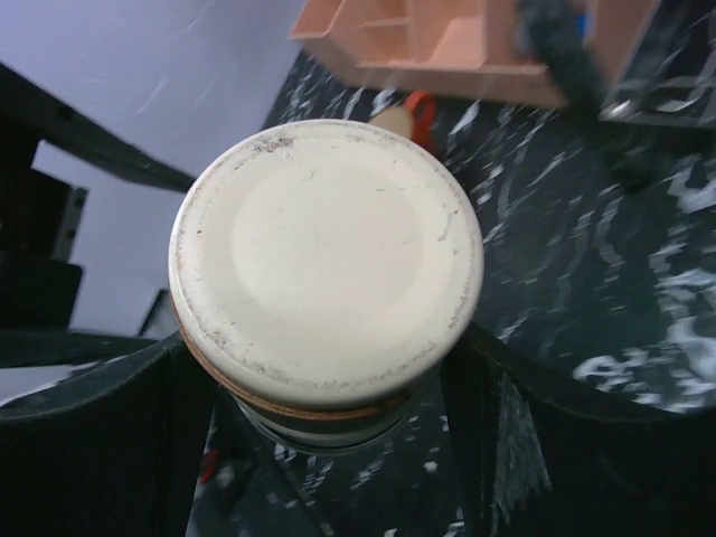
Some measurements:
**Is the surface at (546, 250) less than 20 cm away from where the picture was taken? Answer yes or no.**
no

**Based on this photo, what's the distance between the surface at (546, 250) and the surface at (331, 496), in cm?**
around 24.7 cm

**Estimate the camera's range to the surface at (176, 448). [cm]**
around 10.2 cm

**How far would I have to move to get from the surface at (244, 266) to the surface at (397, 412) in a straight line, in cm?**
around 4.8 cm

**Estimate the distance from the camera to the surface at (244, 266). [cm]**
around 8.9 cm

**What's the depth of the surface at (397, 412) in this frame, in cm?**
around 10.1 cm

**I wonder if the surface at (244, 187) is further away from the camera than the surface at (141, 118). Answer yes or no.**
no

